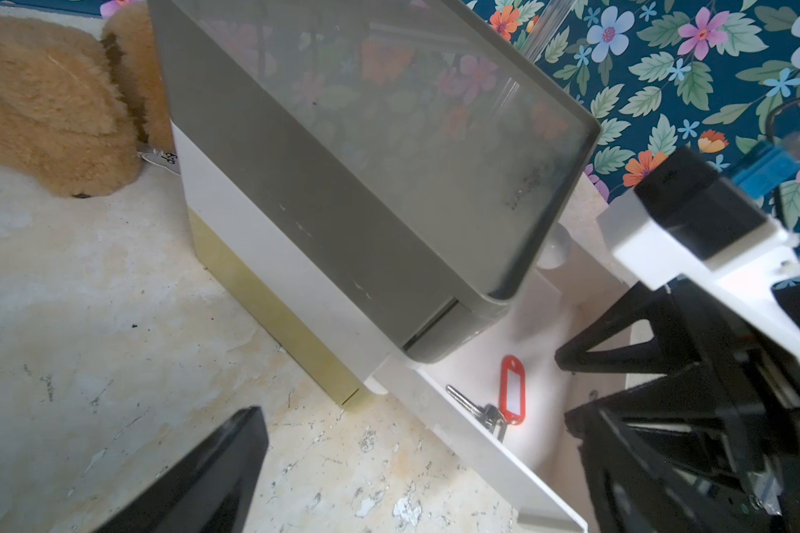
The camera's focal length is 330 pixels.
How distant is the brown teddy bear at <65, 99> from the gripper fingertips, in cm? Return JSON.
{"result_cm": 28.8}

